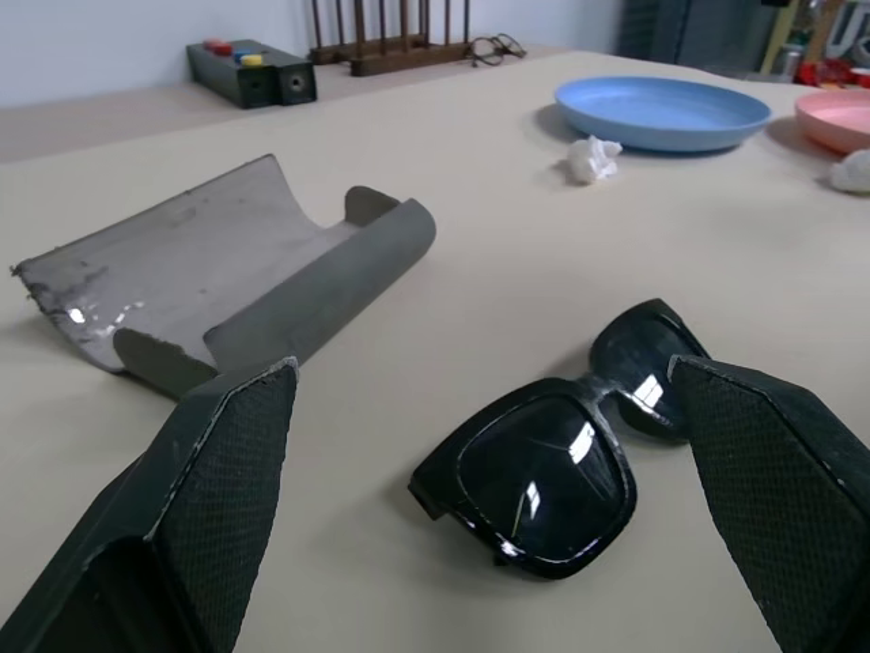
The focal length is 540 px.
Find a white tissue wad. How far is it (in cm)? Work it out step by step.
Location: (590, 157)
Edges: (568, 159), (613, 159)
Apparent size = 613 - 568 = 45 px
True size ≈ 3.2 cm
Distance = focal length * true size / apparent size = 540 * 3.2 / 45 = 38.4 cm
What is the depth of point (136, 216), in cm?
25.5
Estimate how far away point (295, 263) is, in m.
0.281
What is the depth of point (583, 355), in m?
0.227
